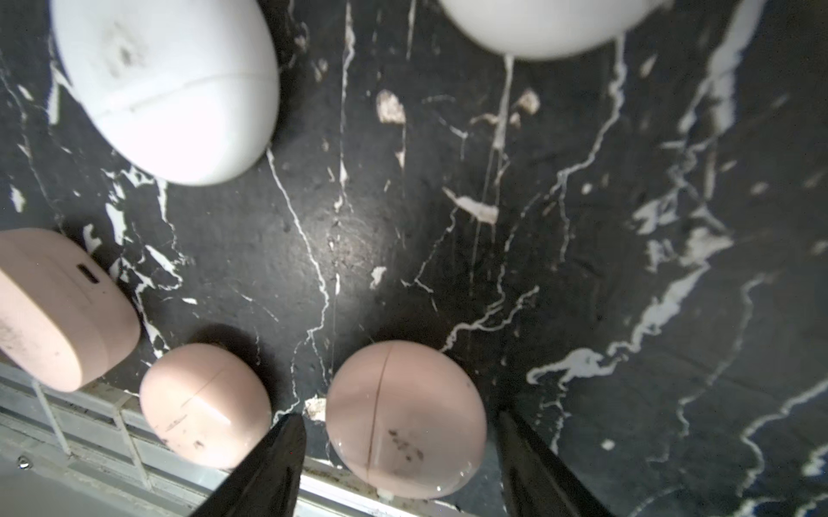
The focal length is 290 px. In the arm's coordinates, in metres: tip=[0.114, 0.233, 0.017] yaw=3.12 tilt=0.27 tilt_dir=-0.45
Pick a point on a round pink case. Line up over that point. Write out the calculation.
Round pink case: at (406, 419)
Going straight down, the gripper lands at: (403, 426)
Gap right in the picture: about 0.004 m
Gap up in the picture: about 0.016 m
Picture right, in the arm's axes = (cos(yaw), sin(yaw)) = (cos(3.12), sin(3.12)) = (-1.000, 0.022)
Picture up, in the arm's axes = (-sin(yaw), cos(yaw)) = (-0.022, -1.000)
Move = gap right * picture right + gap up * picture up = 0.004 * (-1.000, 0.022) + 0.016 * (-0.022, -1.000) = (-0.004, -0.016) m
New position = tip + move = (0.114, 0.233) + (-0.004, -0.016) = (0.110, 0.217) m
Length of the move = sqrt((-0.004)^2 + (-0.016)^2) = 0.016 m
Lined up before moving (within 0.02 m)? 0.016 < 0.02, so yes
